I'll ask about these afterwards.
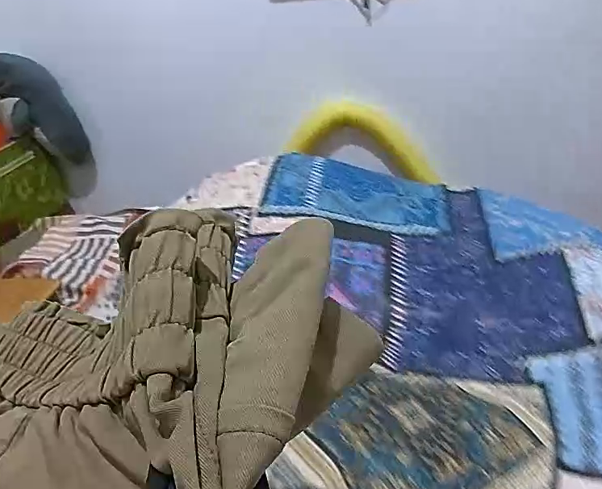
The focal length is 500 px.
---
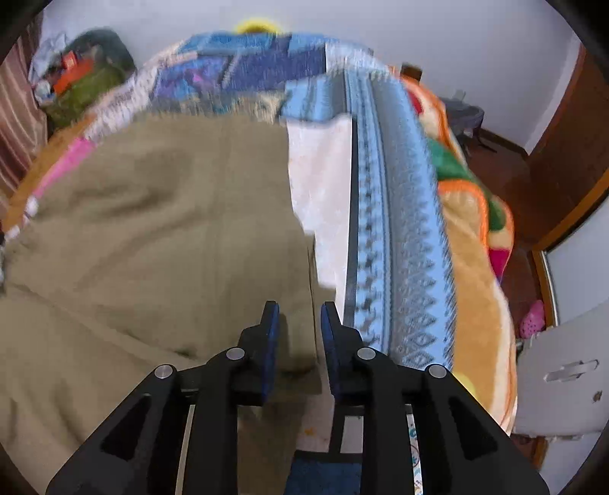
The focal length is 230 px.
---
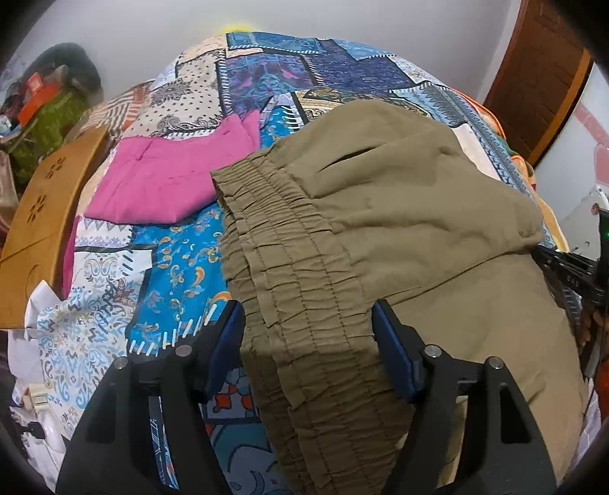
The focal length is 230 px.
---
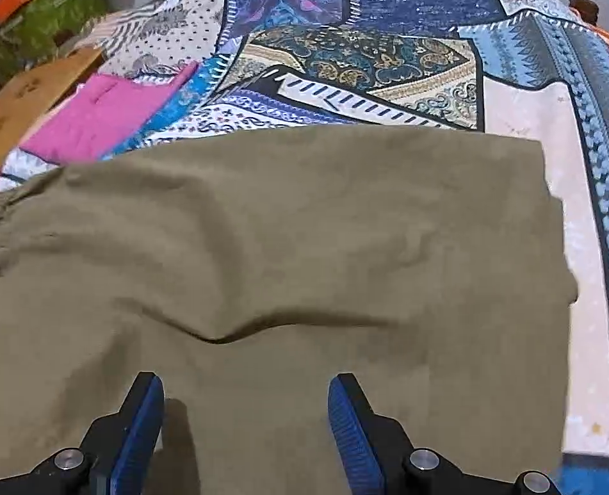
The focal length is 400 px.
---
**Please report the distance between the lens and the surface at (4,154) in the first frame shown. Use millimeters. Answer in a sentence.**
From the lens, the surface at (4,154) in the first frame shown is about 1384 millimetres away.

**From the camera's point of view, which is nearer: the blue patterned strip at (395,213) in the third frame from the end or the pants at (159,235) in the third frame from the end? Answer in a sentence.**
Measured from the camera, the closer of the blue patterned strip at (395,213) in the third frame from the end and the pants at (159,235) in the third frame from the end is the pants.

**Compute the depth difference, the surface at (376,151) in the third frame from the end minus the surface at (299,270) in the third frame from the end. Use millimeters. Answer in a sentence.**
Relative to the surface at (299,270) in the third frame from the end, the surface at (376,151) in the third frame from the end is further back by 60 millimetres.

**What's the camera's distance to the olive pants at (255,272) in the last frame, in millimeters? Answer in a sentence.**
In camera coordinates, the olive pants at (255,272) in the last frame has a depth of 171 millimetres.

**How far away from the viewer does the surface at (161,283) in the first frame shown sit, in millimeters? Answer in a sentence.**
The camera's distance to the surface at (161,283) in the first frame shown comes out to 147 millimetres.

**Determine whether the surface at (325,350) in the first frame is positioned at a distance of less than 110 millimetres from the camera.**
No.

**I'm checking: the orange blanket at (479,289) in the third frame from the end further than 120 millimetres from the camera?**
Yes.

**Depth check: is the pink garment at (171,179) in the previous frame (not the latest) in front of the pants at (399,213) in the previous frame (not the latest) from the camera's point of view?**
No.

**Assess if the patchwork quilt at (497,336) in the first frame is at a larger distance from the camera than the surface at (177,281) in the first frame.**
Yes.

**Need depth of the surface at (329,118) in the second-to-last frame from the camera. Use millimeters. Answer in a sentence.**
The depth at the surface at (329,118) in the second-to-last frame is 198 millimetres.

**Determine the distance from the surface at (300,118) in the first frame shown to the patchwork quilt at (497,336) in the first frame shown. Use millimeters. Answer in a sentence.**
The distance of the surface at (300,118) in the first frame shown from the patchwork quilt at (497,336) in the first frame shown is about 1118 millimetres.

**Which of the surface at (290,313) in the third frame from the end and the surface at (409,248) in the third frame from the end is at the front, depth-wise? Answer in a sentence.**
Comparing the surface at (290,313) in the third frame from the end with the surface at (409,248) in the third frame from the end, the nearer to the camera is the surface at (290,313) in the third frame from the end.

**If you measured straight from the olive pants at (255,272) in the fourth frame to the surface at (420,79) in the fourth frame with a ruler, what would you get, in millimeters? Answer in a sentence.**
From the olive pants at (255,272) in the fourth frame to the surface at (420,79) in the fourth frame it is 247 millimetres.

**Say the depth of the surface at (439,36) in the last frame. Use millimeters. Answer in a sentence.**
In camera coordinates, the surface at (439,36) in the last frame has a depth of 393 millimetres.

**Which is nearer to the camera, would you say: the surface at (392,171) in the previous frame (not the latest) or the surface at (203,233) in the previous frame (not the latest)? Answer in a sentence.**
Of the surface at (392,171) in the previous frame (not the latest) and the surface at (203,233) in the previous frame (not the latest), the lower depth value goes to the surface at (392,171) in the previous frame (not the latest).

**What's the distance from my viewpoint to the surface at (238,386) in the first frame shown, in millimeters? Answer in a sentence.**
The camera's distance to the surface at (238,386) in the first frame shown comes out to 120 millimetres.

